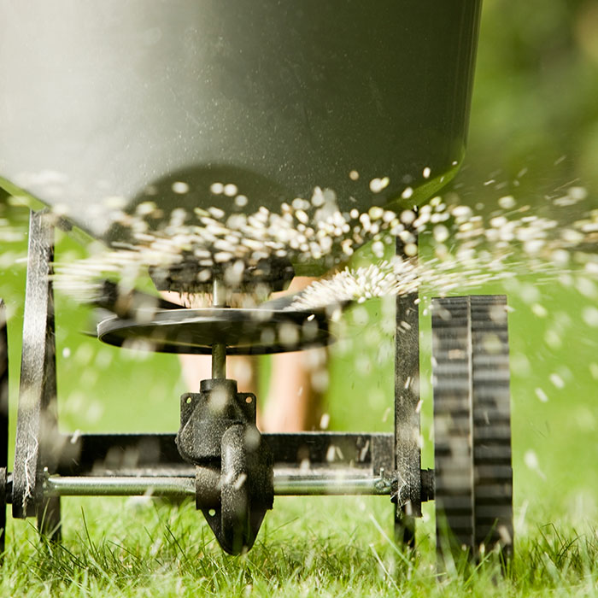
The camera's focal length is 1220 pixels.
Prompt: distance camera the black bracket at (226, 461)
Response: Approx. 97.7cm.

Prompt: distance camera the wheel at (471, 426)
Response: Approx. 100.7cm.

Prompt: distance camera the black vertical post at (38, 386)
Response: Approx. 103.6cm.

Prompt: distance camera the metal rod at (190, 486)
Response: Approx. 102.9cm.

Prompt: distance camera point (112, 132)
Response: Approx. 97.8cm.

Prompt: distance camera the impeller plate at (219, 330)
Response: Approx. 103.7cm.

